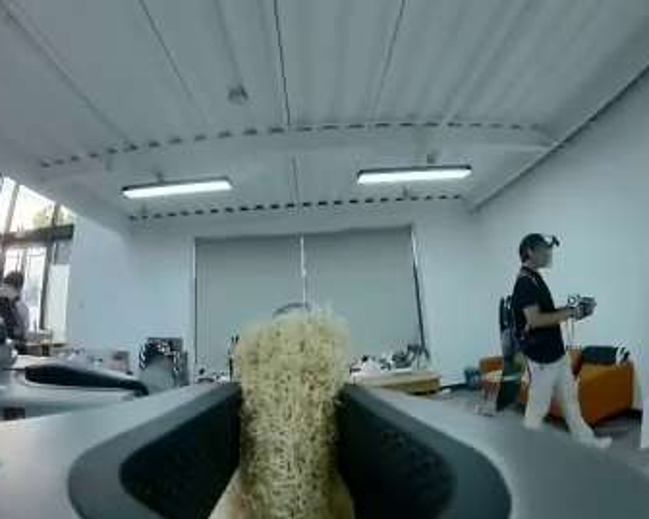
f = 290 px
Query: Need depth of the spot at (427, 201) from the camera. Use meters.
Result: 4.273 meters
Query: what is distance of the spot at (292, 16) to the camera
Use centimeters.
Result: 129.4 centimeters
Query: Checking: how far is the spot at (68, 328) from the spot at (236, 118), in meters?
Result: 4.503 meters
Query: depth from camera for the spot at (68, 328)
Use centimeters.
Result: 372.3 centimeters
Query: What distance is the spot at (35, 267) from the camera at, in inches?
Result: 164.5 inches
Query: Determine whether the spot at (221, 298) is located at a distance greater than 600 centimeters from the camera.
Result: no
